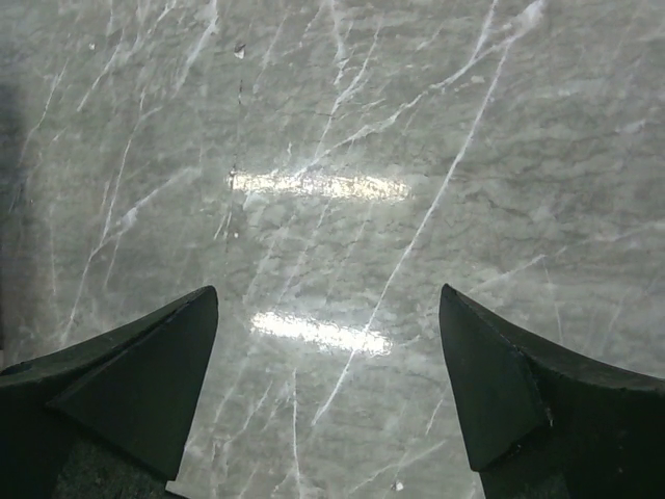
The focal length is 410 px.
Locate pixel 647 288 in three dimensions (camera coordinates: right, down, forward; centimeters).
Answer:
(20.0, 2.7, 26.3)

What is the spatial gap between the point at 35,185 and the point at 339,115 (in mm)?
353

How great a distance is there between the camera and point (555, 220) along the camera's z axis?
0.280 m

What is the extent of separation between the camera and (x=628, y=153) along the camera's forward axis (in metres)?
0.265

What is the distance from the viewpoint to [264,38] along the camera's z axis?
34.9 centimetres

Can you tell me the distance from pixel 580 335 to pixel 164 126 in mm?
388

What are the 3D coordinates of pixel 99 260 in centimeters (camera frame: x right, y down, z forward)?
(-24.7, 1.3, 41.4)

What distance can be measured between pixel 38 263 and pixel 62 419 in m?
0.470

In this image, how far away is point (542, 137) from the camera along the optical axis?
0.923 ft

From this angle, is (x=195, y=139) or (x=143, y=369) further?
(x=195, y=139)

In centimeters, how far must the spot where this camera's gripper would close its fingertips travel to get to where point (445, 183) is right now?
18.7

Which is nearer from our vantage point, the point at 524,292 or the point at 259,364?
the point at 524,292

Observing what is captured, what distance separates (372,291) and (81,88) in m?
0.367

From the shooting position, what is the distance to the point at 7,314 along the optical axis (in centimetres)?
46.0

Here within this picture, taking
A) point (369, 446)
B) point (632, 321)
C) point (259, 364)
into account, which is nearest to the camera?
point (632, 321)

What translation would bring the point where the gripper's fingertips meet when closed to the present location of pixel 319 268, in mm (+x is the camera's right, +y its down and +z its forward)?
(-12, -1, 187)

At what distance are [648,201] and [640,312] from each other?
0.238 feet

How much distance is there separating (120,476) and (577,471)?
0.088 meters

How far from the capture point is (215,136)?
0.367 metres

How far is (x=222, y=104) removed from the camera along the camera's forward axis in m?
0.363

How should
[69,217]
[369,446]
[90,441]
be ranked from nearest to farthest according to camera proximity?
[90,441] < [369,446] < [69,217]

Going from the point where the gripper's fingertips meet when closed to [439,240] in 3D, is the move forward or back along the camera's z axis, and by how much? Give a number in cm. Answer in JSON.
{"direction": "forward", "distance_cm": 15.6}

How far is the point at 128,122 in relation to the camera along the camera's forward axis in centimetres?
39.9

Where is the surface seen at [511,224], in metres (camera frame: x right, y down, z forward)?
(0.121, -0.017, 0.289)

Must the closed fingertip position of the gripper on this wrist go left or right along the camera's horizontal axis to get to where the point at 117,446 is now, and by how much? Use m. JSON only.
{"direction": "left", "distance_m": 0.041}

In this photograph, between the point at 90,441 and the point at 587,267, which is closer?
the point at 90,441

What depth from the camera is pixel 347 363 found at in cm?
33.0
